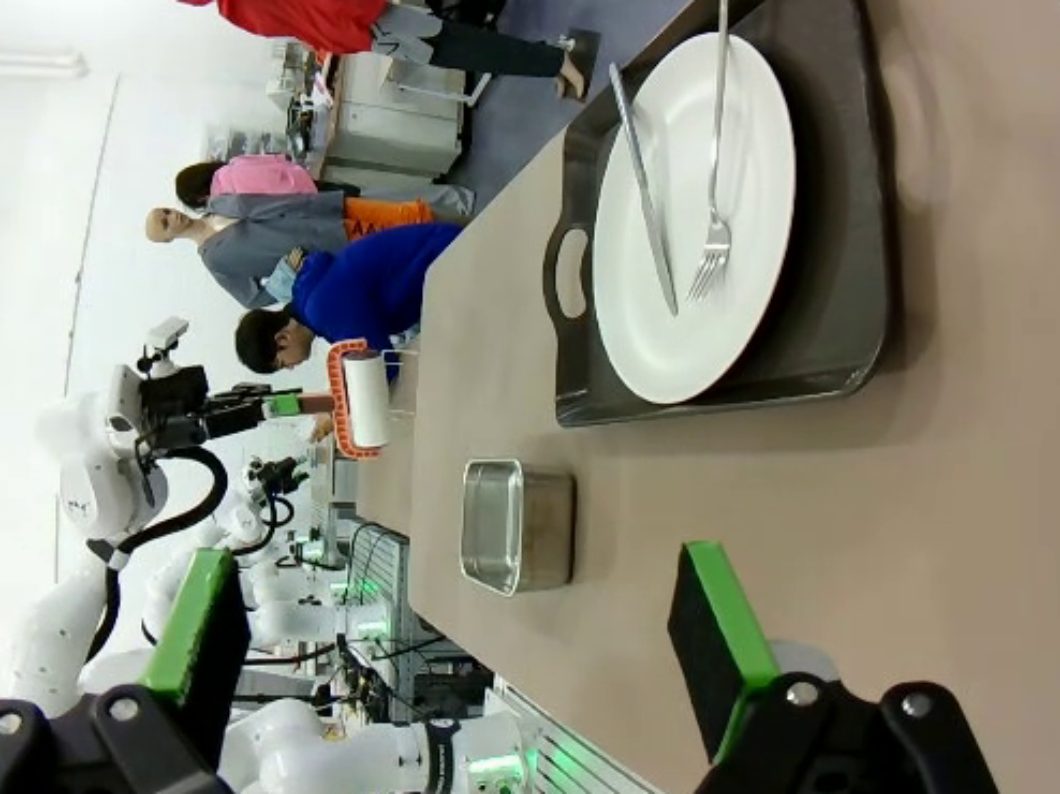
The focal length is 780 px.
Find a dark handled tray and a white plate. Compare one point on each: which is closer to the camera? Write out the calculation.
Dark handled tray: at (818, 342), depth: about 39.8 cm
White plate: at (670, 359), depth: about 52.7 cm
Depths: 39.8 < 52.7
Answer: dark handled tray
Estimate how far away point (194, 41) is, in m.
4.764
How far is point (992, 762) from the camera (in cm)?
24.7
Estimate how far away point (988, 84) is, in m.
0.291
